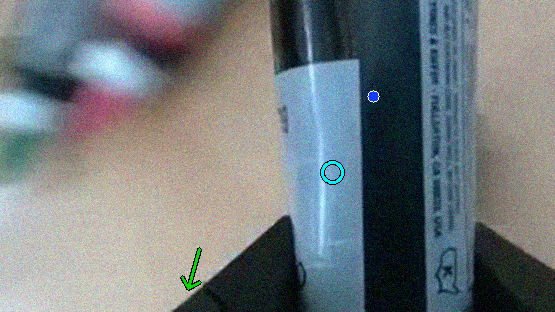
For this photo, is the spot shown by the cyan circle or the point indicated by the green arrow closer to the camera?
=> The spot shown by the cyan circle, by the look of it.
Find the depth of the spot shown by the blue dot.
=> Depth: 7.3 cm.
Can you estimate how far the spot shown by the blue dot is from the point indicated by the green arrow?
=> Roughly 16.8 cm.
